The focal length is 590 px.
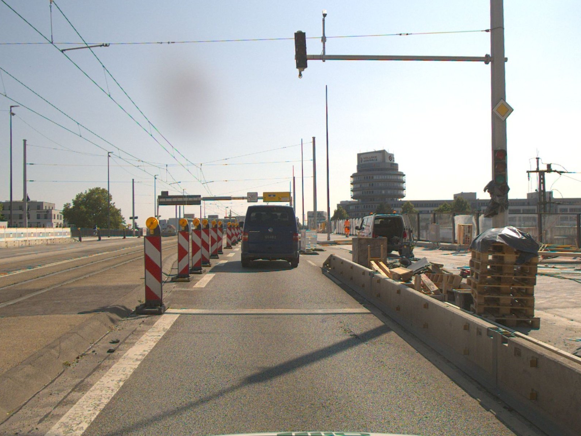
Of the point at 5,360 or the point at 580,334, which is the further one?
the point at 580,334

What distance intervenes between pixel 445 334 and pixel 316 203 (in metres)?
52.3

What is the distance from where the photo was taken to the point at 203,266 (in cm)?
1683

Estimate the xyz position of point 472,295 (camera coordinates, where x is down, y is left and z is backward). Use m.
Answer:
(1.25, -3.09, -9.93)

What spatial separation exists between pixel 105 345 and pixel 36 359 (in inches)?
52.0

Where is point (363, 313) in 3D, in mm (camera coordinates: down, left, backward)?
(1501, -1206, -9694)

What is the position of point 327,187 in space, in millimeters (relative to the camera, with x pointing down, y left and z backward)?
(-2402, -3007, -47937)

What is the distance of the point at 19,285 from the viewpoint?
13413mm

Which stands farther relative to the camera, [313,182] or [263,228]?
[313,182]

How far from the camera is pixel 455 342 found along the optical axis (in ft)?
21.7

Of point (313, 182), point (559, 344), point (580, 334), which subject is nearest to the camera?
point (559, 344)

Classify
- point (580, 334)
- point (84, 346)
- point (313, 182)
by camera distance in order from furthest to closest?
point (313, 182) > point (580, 334) > point (84, 346)

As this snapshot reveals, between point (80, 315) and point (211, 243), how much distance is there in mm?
15236

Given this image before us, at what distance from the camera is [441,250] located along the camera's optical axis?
111 feet

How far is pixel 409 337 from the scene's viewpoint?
7724mm

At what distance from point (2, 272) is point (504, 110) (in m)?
14.3

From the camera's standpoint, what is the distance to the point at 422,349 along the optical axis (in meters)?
6.95

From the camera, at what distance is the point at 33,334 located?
7079 millimetres

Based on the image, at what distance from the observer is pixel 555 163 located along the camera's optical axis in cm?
4487

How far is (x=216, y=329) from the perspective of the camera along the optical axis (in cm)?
824

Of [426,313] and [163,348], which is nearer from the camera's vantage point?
[163,348]

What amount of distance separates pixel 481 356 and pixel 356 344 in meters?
1.76

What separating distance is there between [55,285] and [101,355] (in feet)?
23.2
